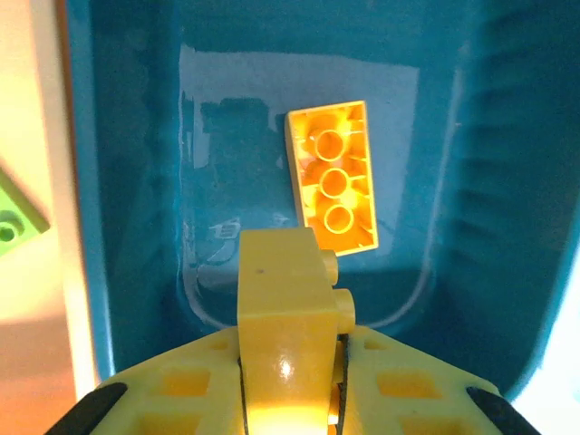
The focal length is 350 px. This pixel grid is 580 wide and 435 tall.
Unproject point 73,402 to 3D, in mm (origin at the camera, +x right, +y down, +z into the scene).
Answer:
(-110, 95, 178)

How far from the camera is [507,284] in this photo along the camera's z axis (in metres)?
0.149

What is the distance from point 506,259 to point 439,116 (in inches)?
2.88

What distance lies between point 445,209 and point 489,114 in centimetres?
4.9

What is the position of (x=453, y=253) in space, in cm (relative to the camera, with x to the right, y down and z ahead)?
(8.3, 1.8, 17.9)

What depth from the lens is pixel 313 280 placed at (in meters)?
0.074

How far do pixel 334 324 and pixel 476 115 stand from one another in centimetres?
14.5

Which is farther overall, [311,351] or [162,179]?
[162,179]

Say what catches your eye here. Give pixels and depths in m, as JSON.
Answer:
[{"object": "yellow brick", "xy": [285, 281], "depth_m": 0.073}, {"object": "dark teal tray", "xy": [127, 180], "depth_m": 0.114}]

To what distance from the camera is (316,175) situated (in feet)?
0.488

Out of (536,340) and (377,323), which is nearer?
(536,340)

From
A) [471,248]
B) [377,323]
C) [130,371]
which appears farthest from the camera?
[377,323]

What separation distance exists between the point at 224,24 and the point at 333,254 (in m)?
0.112

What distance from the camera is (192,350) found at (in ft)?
0.246

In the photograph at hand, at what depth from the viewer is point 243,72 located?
152 millimetres

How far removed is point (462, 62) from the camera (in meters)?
0.165

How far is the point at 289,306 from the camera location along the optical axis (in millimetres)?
67

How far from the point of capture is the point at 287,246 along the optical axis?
87 millimetres
